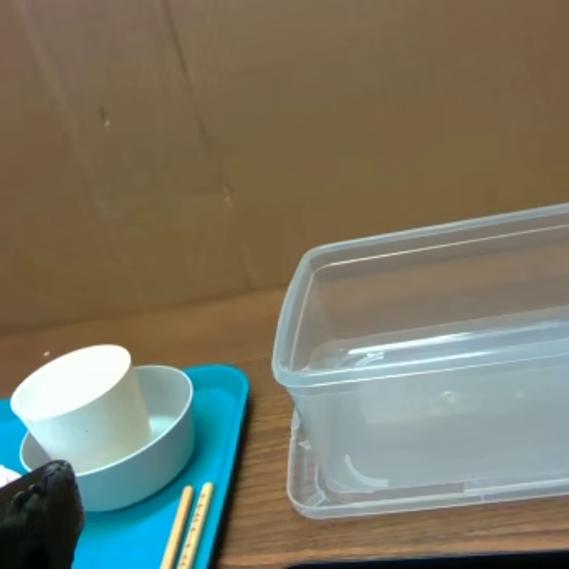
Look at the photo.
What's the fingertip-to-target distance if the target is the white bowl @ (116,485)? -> approximately 290 millimeters
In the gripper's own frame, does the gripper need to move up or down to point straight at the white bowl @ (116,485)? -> down
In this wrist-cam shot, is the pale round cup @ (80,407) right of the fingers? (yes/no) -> no
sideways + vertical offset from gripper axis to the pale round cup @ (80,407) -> left by 151 millimeters and down by 120 millimeters
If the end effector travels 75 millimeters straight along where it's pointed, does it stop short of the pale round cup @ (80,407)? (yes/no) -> yes
